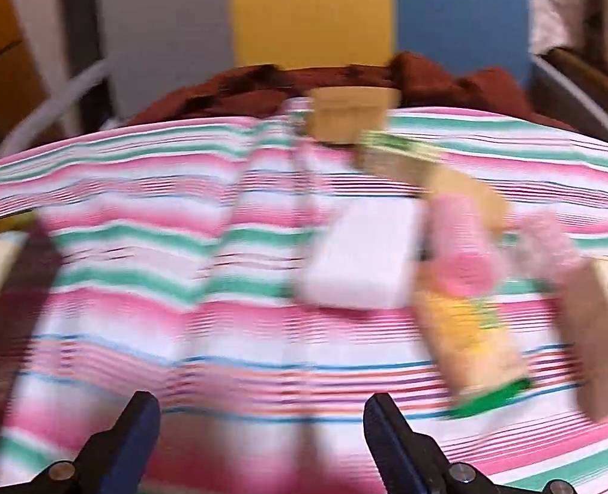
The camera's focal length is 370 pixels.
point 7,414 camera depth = 158 millimeters
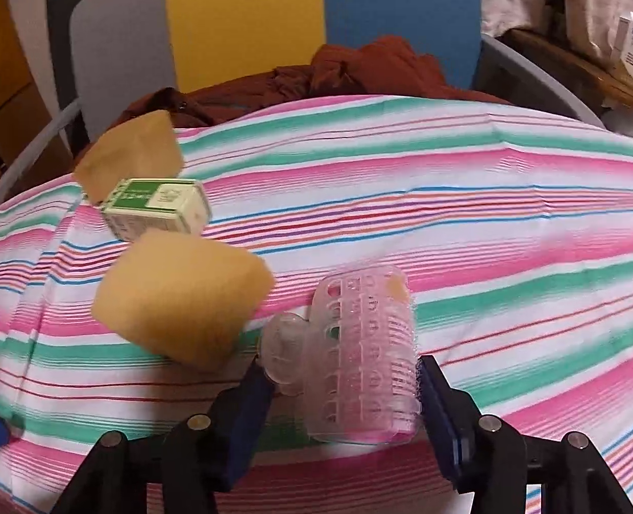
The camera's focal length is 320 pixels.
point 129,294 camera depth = 119 millimeters
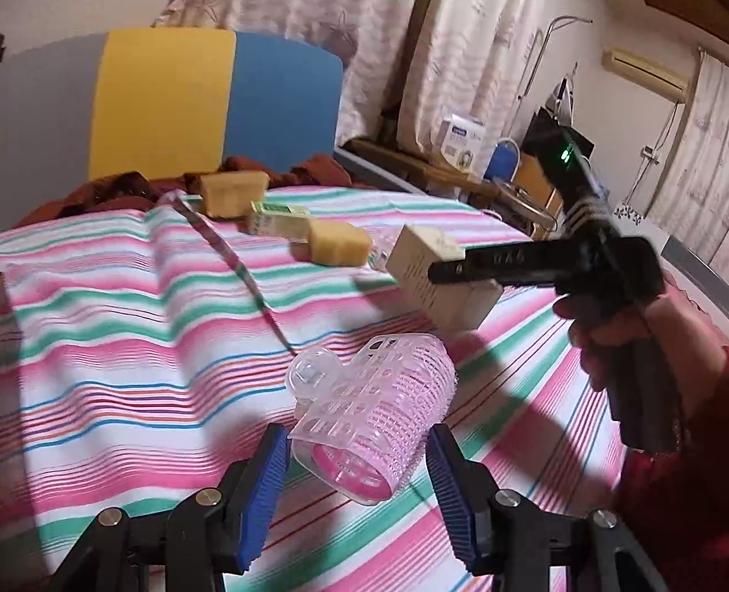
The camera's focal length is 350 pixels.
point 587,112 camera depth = 2148 millimeters
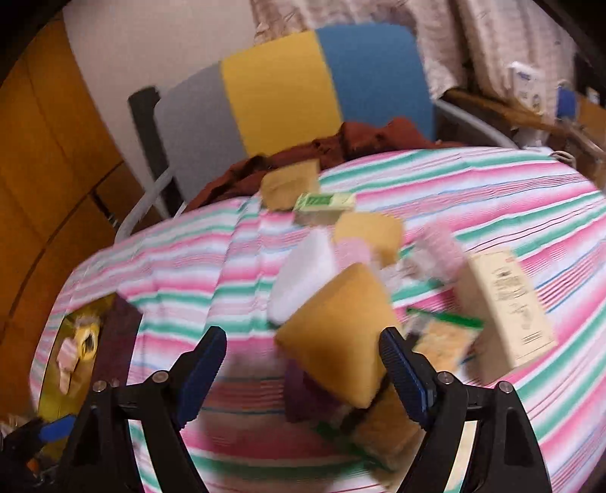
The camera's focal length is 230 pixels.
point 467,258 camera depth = 150 millimeters
